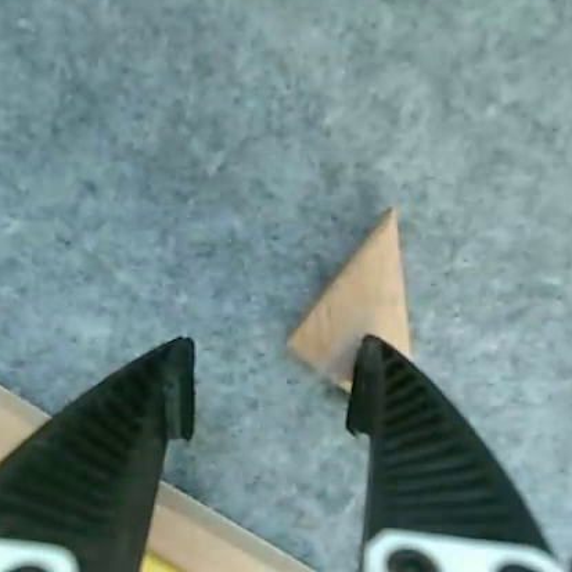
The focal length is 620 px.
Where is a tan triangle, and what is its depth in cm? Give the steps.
Position in the image: (358, 304)
Edge pixels: (336, 275), (409, 332)
Size in the image = √((409 − 336)² + (332 − 275)²) = 93 px
True size ≈ 1.9 cm
Distance from the camera = focal length × true size / size in the image = 620 × 1.9 / 93 = 12.7 cm
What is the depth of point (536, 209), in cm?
12.7
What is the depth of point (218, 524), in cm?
13.4
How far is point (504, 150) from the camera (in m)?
0.126
